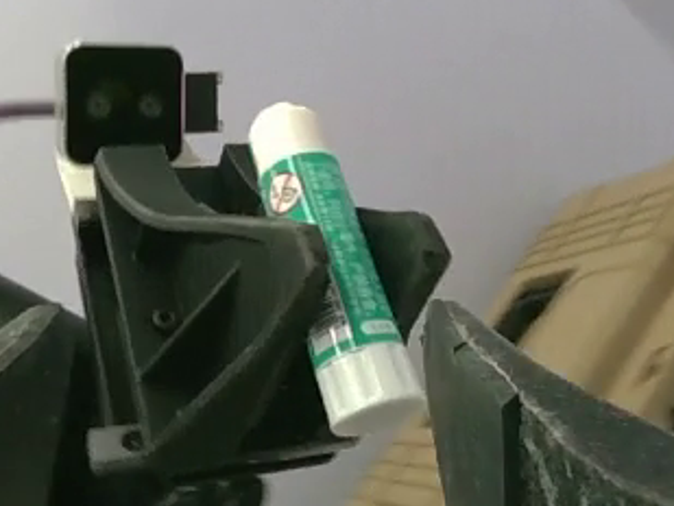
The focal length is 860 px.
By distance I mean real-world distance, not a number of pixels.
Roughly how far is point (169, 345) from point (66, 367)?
66 mm

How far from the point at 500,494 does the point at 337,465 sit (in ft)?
2.408

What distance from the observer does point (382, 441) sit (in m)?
0.823

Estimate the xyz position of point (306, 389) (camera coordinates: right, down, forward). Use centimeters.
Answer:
(-0.8, 3.4, 21.5)

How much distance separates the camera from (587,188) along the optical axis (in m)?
0.825

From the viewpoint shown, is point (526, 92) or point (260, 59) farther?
point (526, 92)

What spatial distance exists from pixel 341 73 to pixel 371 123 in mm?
57

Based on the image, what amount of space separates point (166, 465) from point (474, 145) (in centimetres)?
69.4

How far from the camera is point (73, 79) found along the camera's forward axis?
277 millimetres

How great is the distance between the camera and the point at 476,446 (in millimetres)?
110

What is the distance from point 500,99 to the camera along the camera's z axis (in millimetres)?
873

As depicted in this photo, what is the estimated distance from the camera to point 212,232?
0.204 meters

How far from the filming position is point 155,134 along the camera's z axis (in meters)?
0.295

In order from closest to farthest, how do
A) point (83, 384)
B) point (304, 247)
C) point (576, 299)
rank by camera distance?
point (304, 247) → point (83, 384) → point (576, 299)

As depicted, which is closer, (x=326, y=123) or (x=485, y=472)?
(x=485, y=472)

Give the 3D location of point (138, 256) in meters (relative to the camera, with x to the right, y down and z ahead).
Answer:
(-0.056, 0.001, 0.237)

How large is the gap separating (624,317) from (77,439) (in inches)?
16.82

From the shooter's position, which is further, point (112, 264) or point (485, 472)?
point (112, 264)

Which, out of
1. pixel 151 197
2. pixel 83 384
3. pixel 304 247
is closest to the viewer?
pixel 304 247

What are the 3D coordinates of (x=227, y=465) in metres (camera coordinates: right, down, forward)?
(-0.029, 0.056, 0.226)

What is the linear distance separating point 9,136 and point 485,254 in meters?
0.467

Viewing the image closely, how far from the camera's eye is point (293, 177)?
0.188 meters

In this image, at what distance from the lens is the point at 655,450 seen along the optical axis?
86 mm
